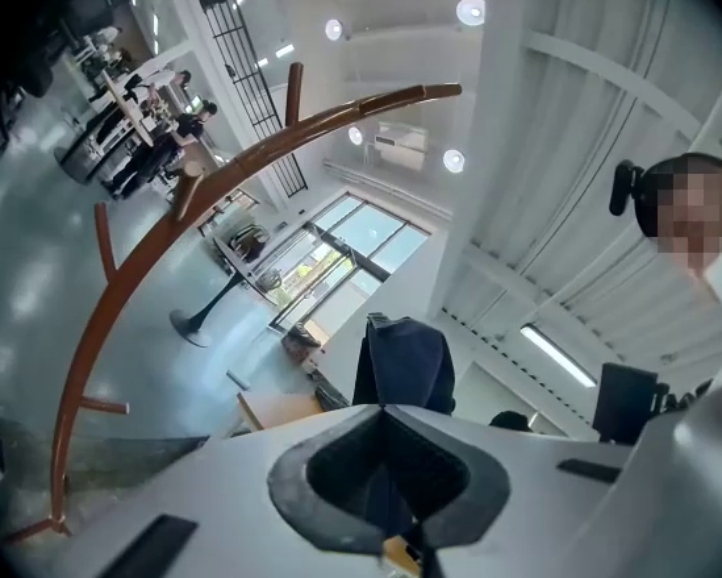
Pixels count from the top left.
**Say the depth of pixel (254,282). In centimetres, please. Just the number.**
163.0

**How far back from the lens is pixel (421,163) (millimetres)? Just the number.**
4688

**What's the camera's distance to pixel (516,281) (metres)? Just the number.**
1.903

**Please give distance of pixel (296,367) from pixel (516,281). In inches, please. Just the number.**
161.7

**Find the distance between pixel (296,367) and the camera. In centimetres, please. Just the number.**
390.4

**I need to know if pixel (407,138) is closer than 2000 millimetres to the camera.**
no

